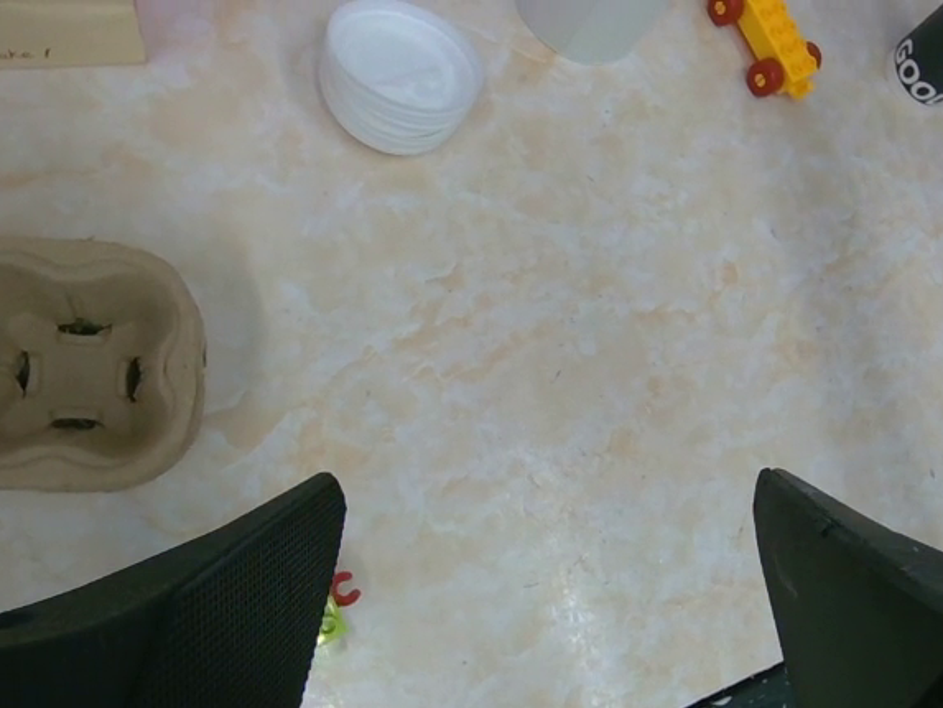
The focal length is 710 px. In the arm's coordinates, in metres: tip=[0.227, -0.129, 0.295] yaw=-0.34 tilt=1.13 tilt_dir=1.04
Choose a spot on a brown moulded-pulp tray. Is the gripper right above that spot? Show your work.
Brown moulded-pulp tray: pixel (25, 349)
Spot straight below the gripper: (365, 532)
Offset right in the image ≈ -0.165 m
Offset up in the image ≈ 0.079 m
Image right, in the arm's axes = (cos(yaw), sin(yaw)) = (cos(-0.34), sin(-0.34)) = (0.943, -0.333)
Image up, in the arm's axes = (-sin(yaw), cos(yaw)) = (0.333, 0.943)
Move = offset right × image right + offset up × image up = -0.165 × (0.943, -0.333) + 0.079 × (0.333, 0.943) = (-0.129, 0.129) m
Target = tip + move = (0.227, -0.129) + (-0.129, 0.129) = (0.098, 0.000) m
Length of the move = √((-0.129)² + 0.129²) = 0.182 m
Lined up (within 0.02 m)? 0.182 ≥ 0.02, so no
